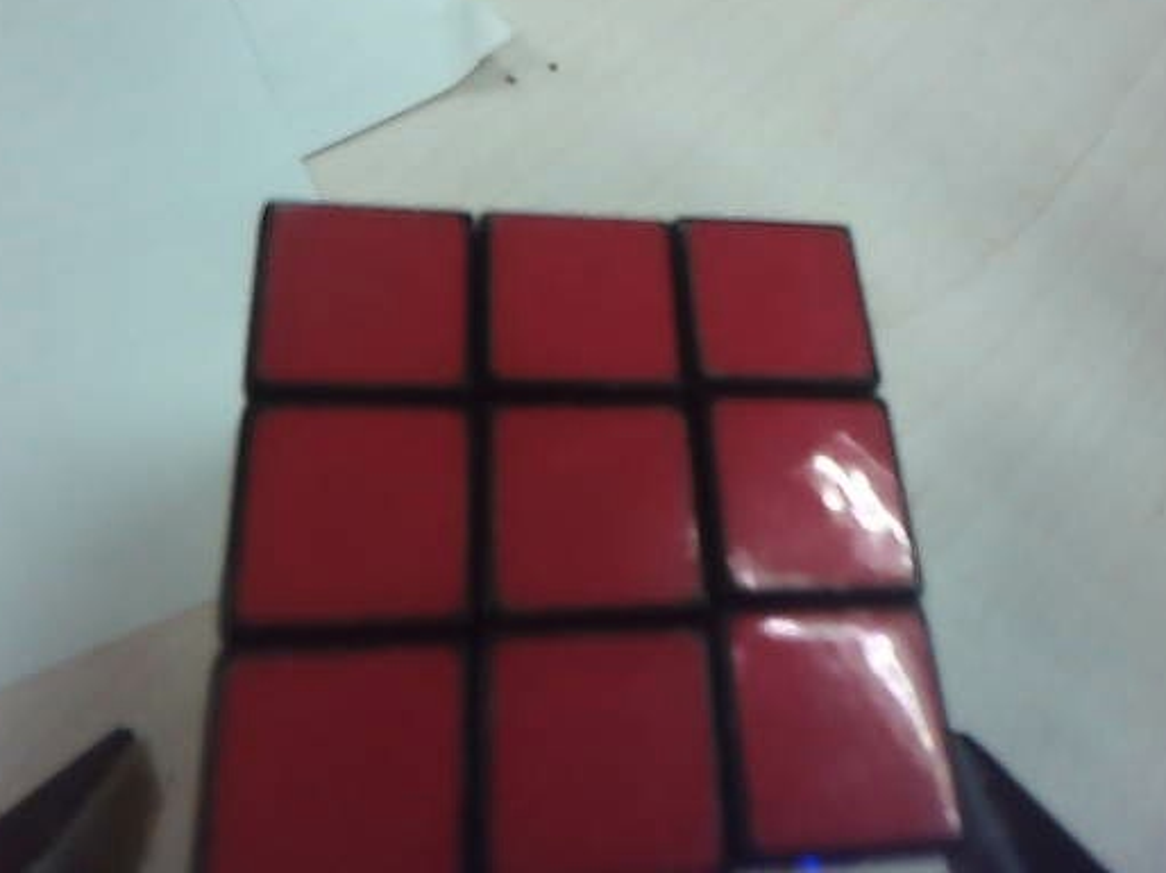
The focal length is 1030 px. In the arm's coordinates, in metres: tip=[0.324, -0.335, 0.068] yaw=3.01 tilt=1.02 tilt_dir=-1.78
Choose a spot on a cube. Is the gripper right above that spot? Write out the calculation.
Cube: pixel (577, 536)
Spot straight below the gripper: (538, 743)
Offset right in the picture: about 0.001 m
Offset up in the picture: about 0.013 m
Picture right, in the arm's axes = (cos(yaw), sin(yaw)) = (cos(3.01), sin(3.01)) = (-0.991, 0.131)
Picture up, in the arm's axes = (-sin(yaw), cos(yaw)) = (-0.131, -0.991)
Move = offset right * picture right + offset up * picture up = 0.001 * (-0.991, 0.131) + 0.013 * (-0.131, -0.991) = (-0.003, -0.013) m
Goal = tip + move = (0.324, -0.335) + (-0.003, -0.013) = (0.321, -0.348) m
Length of the move = sqrt((-0.003)^2 + (-0.013)^2) = 0.013 m
Lined up (within 0.02 m)? 0.013 < 0.02, so yes
